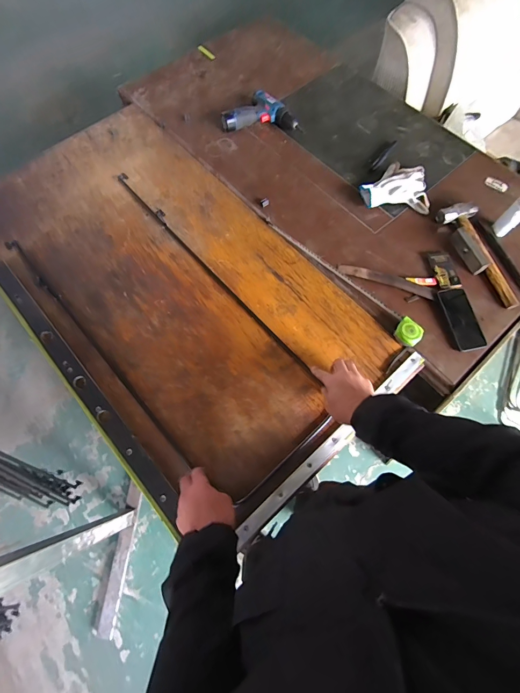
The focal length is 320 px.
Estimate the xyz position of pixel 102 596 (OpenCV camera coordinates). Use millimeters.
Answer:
(-593, 945, 1226)

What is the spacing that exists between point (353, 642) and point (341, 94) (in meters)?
1.370

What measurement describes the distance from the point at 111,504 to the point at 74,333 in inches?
35.09

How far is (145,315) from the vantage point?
80.4 cm

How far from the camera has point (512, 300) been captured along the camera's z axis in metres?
0.800

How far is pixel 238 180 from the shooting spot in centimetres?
95.5

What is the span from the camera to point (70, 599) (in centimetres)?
122.5

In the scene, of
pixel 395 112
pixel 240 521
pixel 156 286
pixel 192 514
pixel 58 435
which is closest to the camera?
pixel 192 514

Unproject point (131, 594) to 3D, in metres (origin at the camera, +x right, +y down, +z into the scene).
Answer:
(-0.486, 0.937, 1.227)

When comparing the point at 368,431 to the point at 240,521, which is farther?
the point at 240,521

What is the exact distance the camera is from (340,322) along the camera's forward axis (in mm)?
789

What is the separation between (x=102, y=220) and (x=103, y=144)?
287 mm

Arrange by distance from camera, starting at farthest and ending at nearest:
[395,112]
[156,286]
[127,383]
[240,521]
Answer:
[395,112] → [156,286] → [127,383] → [240,521]

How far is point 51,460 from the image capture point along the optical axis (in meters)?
1.394

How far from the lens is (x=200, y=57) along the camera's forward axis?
1.165m

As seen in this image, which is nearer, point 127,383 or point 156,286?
point 127,383

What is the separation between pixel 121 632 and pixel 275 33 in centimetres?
218.7

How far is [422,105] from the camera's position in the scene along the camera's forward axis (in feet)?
4.059

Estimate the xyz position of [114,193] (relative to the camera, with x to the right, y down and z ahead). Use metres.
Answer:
(-0.416, -0.437, 0.929)

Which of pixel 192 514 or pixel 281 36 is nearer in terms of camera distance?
pixel 192 514

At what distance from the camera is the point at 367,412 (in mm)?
567

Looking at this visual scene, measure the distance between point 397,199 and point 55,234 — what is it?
0.946m

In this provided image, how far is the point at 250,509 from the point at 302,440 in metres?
0.172
